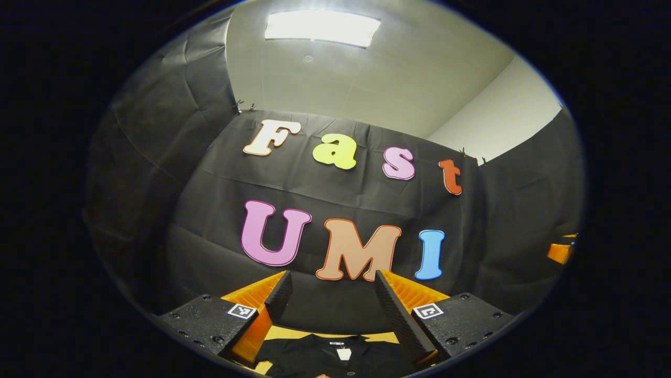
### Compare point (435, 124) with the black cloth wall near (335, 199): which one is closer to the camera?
black cloth wall near (335, 199)

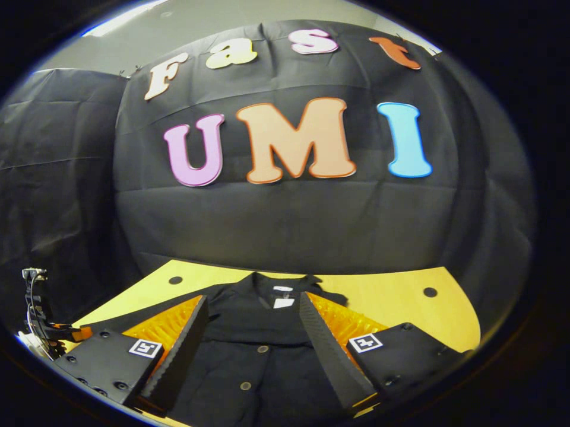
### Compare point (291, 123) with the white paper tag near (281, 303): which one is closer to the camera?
white paper tag near (281, 303)

